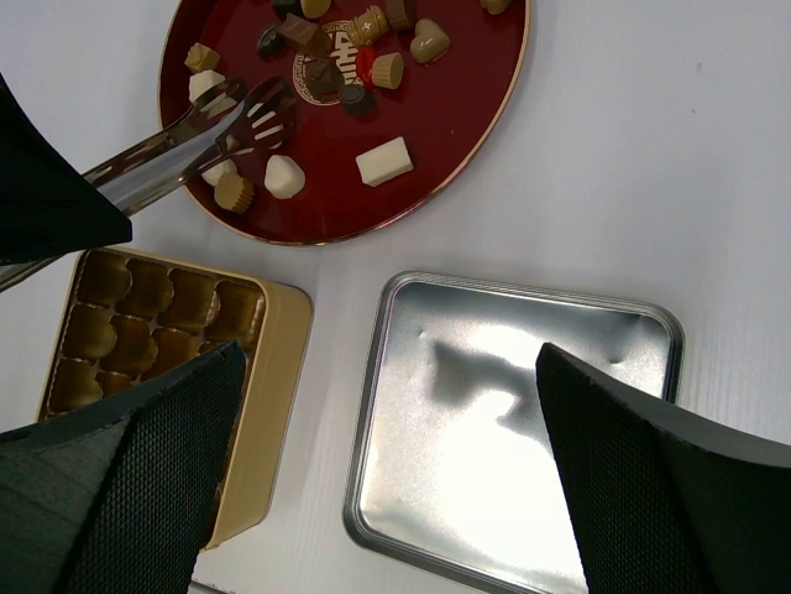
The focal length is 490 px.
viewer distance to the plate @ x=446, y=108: 34.0 cm.
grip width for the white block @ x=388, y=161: 2.4 cm.
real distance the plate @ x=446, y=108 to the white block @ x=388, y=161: 5.8 cm.
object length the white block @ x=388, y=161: 3.4 cm.
